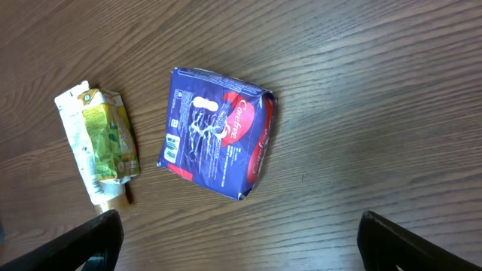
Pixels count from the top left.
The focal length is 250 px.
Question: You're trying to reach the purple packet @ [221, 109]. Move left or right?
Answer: left

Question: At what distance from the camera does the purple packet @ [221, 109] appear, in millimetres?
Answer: 258 mm

